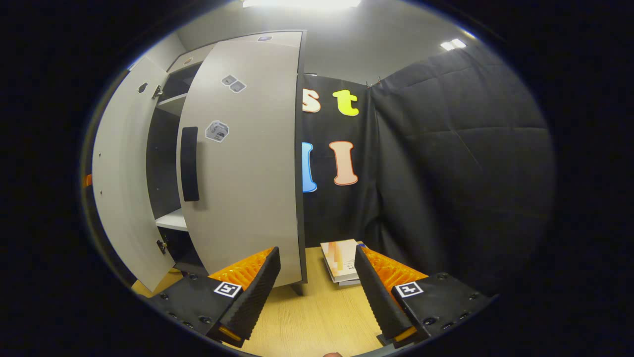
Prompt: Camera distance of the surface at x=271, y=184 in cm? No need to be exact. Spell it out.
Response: thirty-three centimetres

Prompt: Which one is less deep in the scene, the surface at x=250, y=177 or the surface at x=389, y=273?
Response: the surface at x=389, y=273

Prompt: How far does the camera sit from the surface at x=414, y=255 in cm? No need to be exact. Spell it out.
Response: seventy-three centimetres

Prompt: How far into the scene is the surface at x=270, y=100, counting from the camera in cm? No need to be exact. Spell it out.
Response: thirty centimetres

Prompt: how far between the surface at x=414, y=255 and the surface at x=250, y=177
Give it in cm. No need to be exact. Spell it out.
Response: ninety-nine centimetres

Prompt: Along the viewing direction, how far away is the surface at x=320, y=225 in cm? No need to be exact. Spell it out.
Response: ninety-three centimetres

